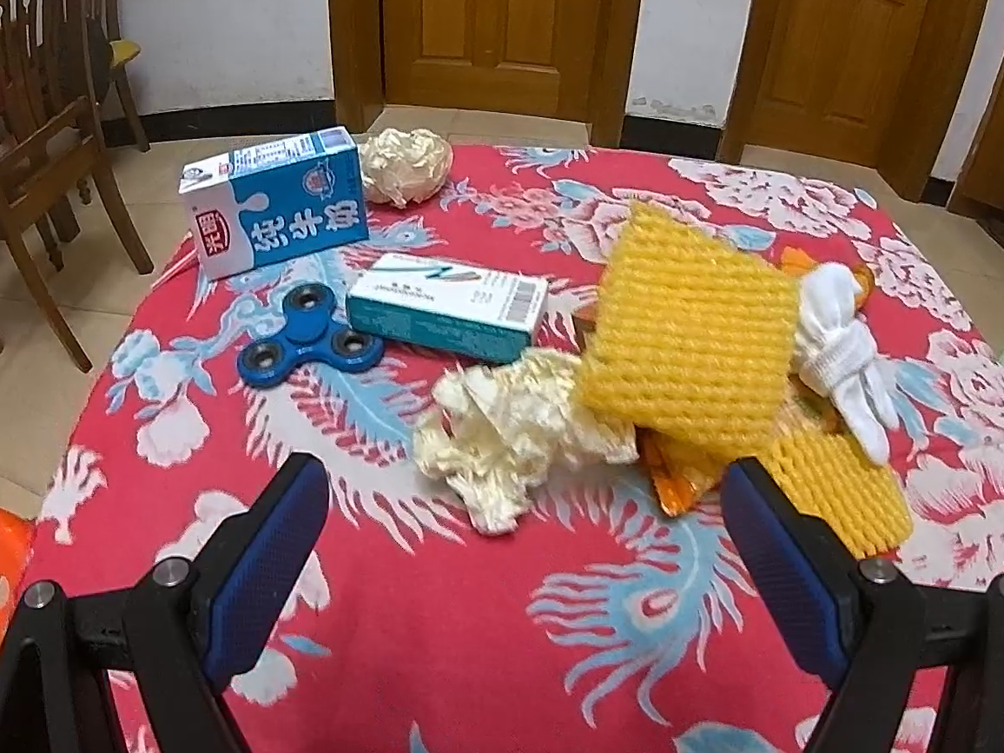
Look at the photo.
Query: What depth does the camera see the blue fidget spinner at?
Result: ~242 millimetres
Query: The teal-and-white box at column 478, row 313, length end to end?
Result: ~90 millimetres
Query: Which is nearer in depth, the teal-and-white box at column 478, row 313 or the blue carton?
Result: the teal-and-white box
